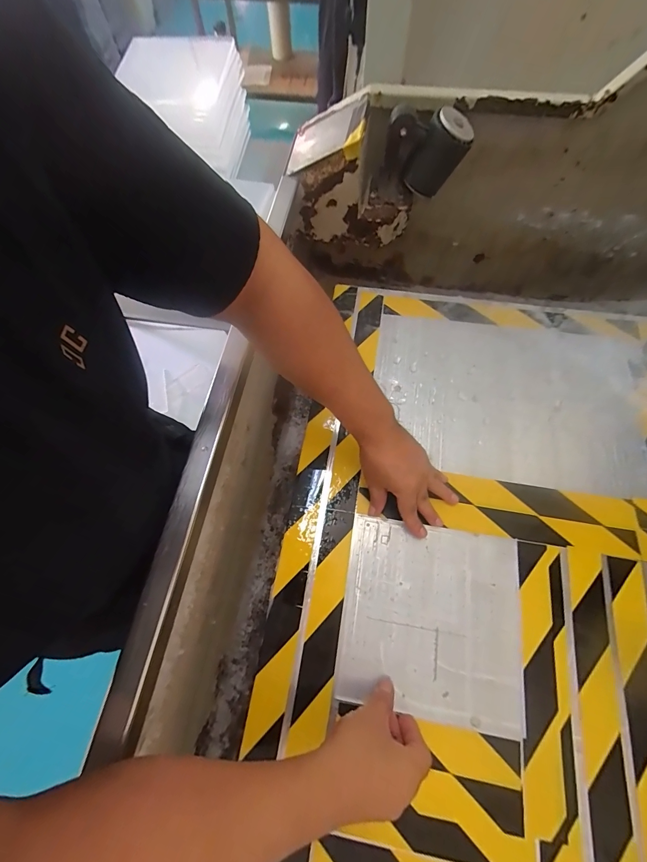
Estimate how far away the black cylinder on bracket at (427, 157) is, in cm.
52.6
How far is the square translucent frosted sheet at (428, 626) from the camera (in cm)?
41.1
